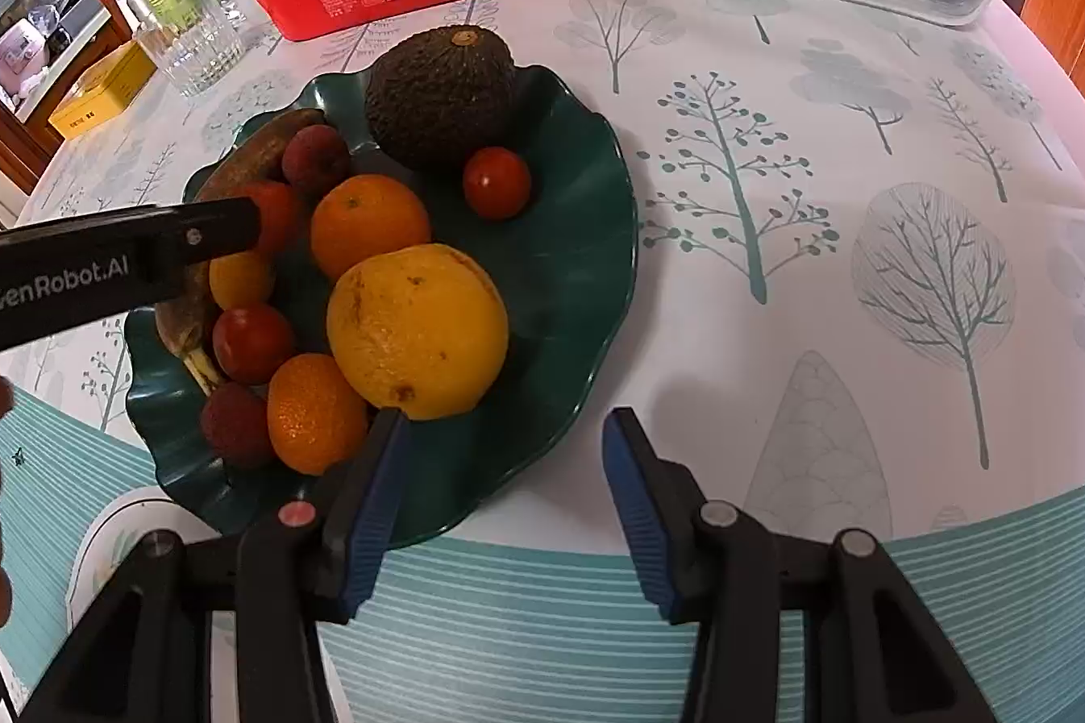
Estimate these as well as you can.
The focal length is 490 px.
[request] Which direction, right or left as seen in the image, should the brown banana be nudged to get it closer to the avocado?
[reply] right
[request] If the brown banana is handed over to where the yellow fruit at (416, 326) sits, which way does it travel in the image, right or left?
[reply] right
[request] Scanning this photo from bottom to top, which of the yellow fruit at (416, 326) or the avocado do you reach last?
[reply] the avocado
